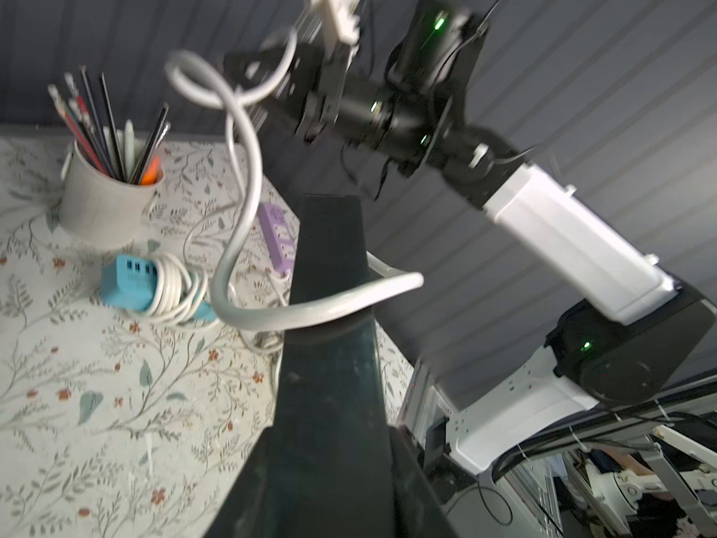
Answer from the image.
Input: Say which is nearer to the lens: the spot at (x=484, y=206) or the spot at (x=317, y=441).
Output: the spot at (x=317, y=441)
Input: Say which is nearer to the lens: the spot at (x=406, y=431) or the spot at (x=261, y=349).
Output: the spot at (x=261, y=349)
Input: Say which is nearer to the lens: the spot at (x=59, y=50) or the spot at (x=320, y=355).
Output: the spot at (x=320, y=355)
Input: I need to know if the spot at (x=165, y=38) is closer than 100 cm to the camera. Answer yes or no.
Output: yes
